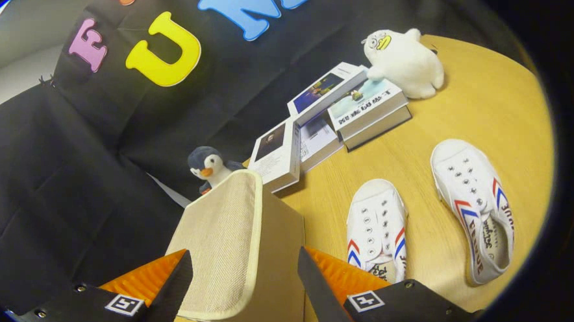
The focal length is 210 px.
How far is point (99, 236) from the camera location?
2.005 feet

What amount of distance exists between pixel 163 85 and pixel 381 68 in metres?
0.831

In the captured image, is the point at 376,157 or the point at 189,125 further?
the point at 189,125

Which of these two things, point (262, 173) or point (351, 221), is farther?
point (262, 173)

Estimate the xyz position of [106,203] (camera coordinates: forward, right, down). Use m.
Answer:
(0.730, -0.852, 0.231)

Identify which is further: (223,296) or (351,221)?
(351,221)

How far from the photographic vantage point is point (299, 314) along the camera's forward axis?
0.222 metres

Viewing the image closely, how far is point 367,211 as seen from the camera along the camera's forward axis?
26.1cm

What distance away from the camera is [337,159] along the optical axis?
468 millimetres

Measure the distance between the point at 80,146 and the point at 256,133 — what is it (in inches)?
37.14

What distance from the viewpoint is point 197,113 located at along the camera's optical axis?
33.60 inches

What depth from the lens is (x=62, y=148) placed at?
61.0 centimetres

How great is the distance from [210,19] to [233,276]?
0.872m

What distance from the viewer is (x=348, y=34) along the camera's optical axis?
623mm

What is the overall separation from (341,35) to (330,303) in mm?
836

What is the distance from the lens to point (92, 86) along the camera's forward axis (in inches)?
27.28

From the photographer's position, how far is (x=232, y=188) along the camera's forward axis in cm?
32.4

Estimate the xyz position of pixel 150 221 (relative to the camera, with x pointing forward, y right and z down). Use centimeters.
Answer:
(88.3, -68.4, 35.7)

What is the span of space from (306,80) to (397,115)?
47.9 cm

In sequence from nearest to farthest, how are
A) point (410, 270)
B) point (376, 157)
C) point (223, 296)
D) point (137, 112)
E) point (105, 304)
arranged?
point (105, 304) < point (223, 296) < point (410, 270) < point (376, 157) < point (137, 112)

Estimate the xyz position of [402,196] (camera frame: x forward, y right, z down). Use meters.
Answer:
(0.292, 0.183, 0.059)

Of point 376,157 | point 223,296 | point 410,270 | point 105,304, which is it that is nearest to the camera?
point 105,304

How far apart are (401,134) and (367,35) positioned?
53.2cm
